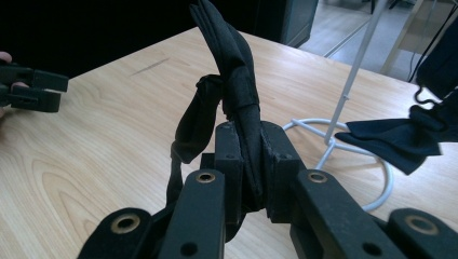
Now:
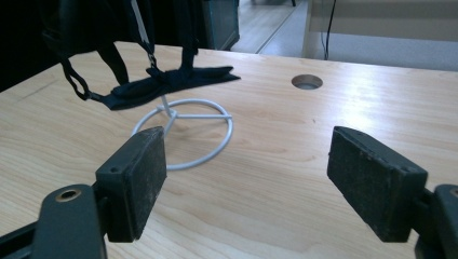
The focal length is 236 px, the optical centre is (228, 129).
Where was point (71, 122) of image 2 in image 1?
hidden
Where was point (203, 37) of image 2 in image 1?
[278, 31]
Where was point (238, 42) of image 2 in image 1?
[307, 42]
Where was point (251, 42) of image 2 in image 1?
[319, 44]
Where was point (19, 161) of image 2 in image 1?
[149, 149]
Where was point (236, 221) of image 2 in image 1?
out of view
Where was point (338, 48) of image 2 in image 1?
hidden
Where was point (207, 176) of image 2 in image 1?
hidden
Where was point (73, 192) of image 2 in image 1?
on the gripper
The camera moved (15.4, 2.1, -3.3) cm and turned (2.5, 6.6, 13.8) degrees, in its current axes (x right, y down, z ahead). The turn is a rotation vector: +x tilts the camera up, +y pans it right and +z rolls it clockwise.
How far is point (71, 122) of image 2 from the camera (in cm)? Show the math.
Match in image 1: hidden, so can't triangulate
Depth by eye ≈ 35.9 cm
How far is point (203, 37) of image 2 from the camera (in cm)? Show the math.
Match in image 1: (278, 31)
Lens distortion: small
Without the rotation = (278, 31) rotated by (-2.5, -6.6, -13.8) degrees = (227, 38)
Parallax in x = 227 - 203 = 24 px
Pixels from centre = 227 - 228 = -1 px
Depth = (focal length × move right - pixels from centre × move ahead) / parallax = (236 × 15.4 - (-1) × (-3.3)) / 24 = (3634.4 - 3.3) / 24 = 3631.1 / 24 = 151.3 cm
